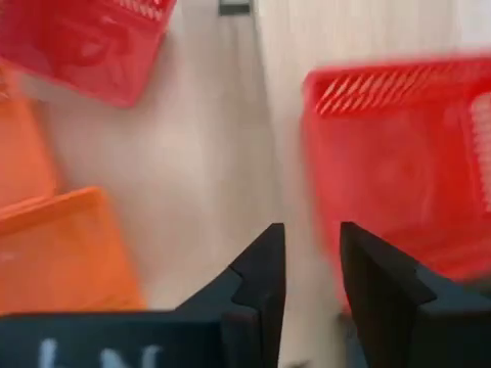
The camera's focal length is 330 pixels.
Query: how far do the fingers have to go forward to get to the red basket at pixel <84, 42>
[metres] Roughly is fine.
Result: 0.22 m
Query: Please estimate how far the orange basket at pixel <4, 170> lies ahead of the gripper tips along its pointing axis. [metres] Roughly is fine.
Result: 0.16 m
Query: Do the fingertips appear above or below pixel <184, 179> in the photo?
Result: below
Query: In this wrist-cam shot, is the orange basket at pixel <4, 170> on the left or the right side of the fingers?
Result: left
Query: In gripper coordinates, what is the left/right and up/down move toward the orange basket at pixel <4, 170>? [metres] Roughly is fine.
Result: 0.24 m to the left / 0.03 m down
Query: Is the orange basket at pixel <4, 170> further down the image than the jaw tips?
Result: no
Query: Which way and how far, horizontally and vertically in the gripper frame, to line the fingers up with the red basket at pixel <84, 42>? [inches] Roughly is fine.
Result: 7 in to the left / 3 in up
